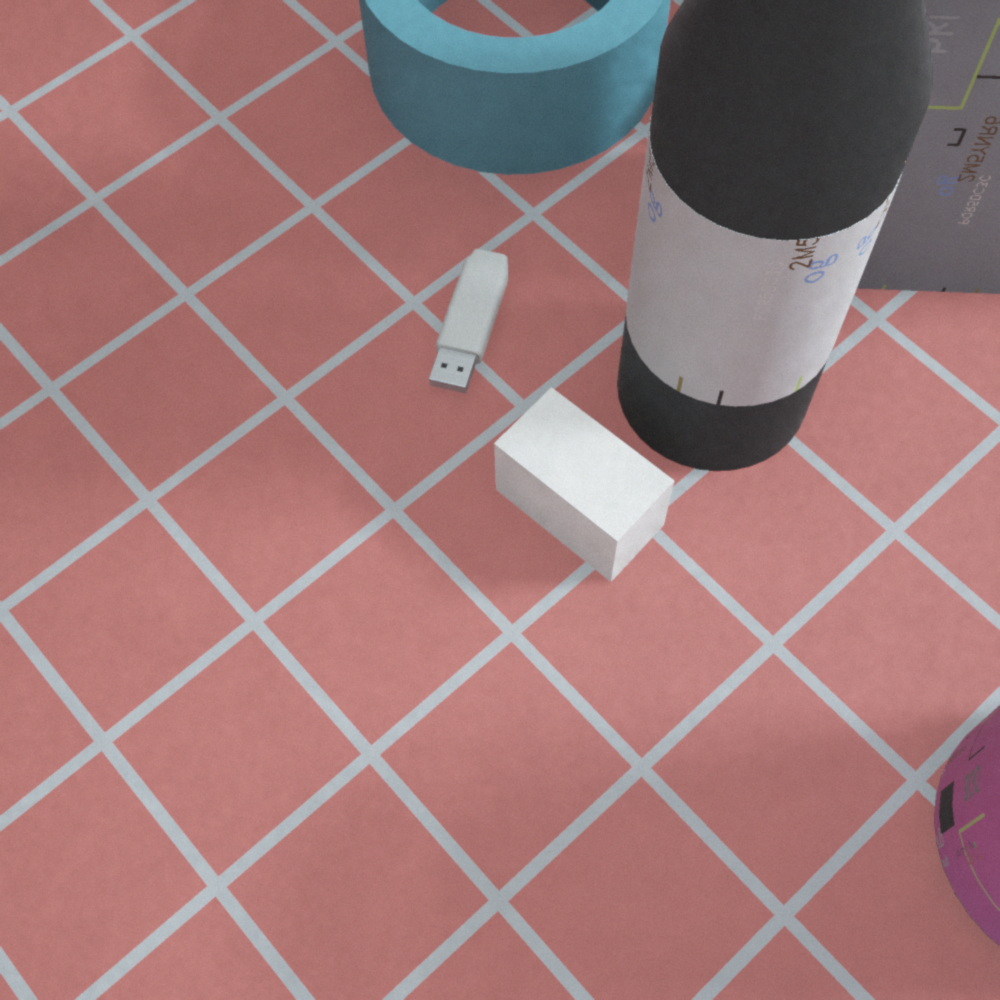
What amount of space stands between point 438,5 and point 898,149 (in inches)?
9.99

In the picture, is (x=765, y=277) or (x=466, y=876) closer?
(x=765, y=277)

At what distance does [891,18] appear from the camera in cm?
25.7

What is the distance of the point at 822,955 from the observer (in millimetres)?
340

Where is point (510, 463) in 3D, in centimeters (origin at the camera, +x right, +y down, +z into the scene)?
(0.3, -1.0, 37.6)

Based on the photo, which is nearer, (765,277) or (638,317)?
(765,277)

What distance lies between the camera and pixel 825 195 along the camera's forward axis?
285 millimetres

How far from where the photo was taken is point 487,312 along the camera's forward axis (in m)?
0.418

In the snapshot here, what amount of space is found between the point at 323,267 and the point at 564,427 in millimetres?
113

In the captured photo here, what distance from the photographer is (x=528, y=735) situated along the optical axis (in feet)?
1.203

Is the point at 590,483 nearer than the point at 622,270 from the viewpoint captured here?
Yes

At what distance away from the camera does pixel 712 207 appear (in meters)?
0.296

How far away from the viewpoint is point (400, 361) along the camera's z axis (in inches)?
16.54

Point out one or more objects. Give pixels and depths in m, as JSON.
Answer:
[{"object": "plug", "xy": [469, 320], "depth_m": 0.417}]

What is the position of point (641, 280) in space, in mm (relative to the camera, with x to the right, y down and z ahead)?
(37, -58, 347)

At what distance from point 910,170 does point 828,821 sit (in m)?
0.184

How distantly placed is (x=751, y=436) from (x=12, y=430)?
0.744ft

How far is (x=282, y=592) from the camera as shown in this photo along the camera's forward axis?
1.267 ft
